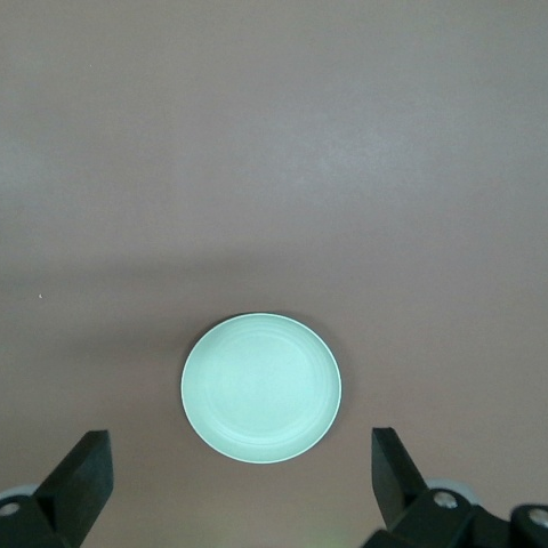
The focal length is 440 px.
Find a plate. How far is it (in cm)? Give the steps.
Location: (262, 383)
Edges: (182, 388), (340, 388)
Size in pixels = 340 - 182 = 158 px
Actual size ≈ 22.4 cm
Depth = focal length × actual size / size in pixels = 440 × 22.4 / 158 = 62.4 cm
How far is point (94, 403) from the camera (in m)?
0.649
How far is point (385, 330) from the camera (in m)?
0.624
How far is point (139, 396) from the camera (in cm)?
64.7
